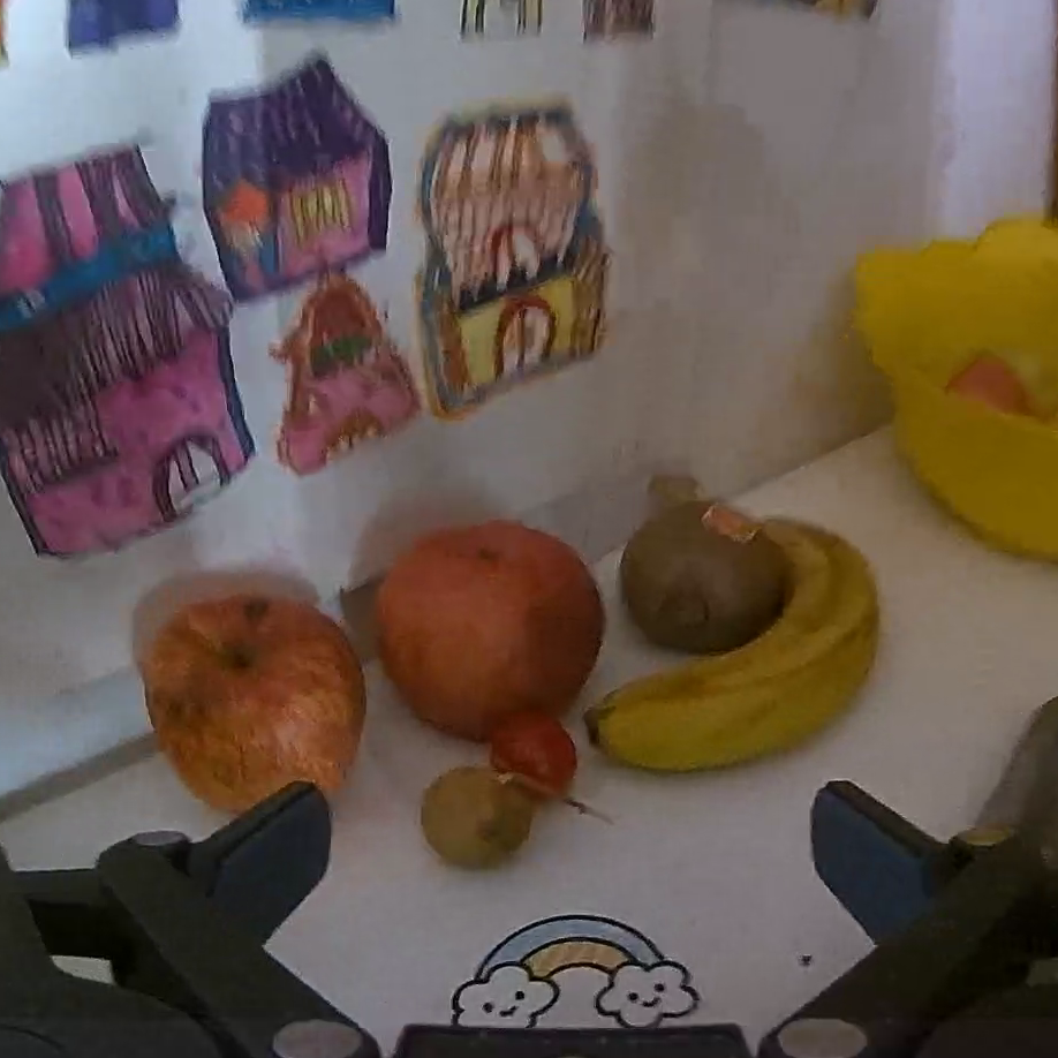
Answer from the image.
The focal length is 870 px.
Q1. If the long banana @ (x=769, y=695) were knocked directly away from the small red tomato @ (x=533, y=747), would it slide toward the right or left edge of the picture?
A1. right

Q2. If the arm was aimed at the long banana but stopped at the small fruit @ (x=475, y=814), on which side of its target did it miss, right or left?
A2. left

